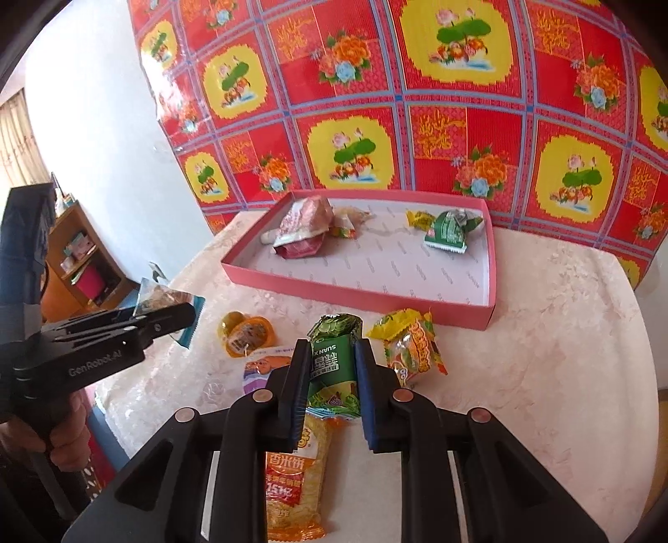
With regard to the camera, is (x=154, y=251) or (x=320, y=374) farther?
(x=154, y=251)

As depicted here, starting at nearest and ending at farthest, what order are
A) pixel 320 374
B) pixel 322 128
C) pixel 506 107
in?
pixel 320 374 < pixel 506 107 < pixel 322 128

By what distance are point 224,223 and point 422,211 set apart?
395 mm

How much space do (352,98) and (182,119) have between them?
0.314 meters

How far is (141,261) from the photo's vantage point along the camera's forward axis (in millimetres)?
972

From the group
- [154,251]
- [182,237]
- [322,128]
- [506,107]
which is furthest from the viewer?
[154,251]

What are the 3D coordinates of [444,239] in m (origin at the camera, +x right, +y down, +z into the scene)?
(0.111, -0.041, 0.240)

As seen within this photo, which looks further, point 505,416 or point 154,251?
point 154,251

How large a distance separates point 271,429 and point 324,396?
0.126 ft

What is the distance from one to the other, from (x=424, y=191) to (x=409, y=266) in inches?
4.47

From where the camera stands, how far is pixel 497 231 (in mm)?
268

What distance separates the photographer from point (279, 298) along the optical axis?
25.8 centimetres

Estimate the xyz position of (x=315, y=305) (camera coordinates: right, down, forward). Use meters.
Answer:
(-0.019, 0.024, 0.242)

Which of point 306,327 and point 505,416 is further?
point 306,327

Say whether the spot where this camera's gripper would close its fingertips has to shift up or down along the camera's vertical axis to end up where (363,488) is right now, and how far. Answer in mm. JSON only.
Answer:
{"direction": "down", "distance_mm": 95}

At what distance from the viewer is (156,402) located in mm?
187

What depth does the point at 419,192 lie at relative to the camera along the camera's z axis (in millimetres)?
297

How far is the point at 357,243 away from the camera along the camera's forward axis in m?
0.295

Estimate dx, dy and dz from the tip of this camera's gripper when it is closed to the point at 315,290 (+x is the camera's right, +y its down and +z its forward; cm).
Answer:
(-1.8, -2.7, 10.0)

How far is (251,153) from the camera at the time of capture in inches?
13.60

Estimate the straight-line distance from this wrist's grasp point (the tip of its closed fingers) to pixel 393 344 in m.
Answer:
0.055

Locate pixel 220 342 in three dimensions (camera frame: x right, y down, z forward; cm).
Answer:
(-11.3, 6.2, 23.0)

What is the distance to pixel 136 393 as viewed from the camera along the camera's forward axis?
0.644 ft

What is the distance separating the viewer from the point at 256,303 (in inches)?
10.24

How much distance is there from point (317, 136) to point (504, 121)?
22.9 cm

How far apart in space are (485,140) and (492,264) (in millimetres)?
142

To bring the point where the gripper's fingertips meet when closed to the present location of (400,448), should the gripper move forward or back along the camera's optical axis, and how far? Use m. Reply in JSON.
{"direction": "back", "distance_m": 0.065}
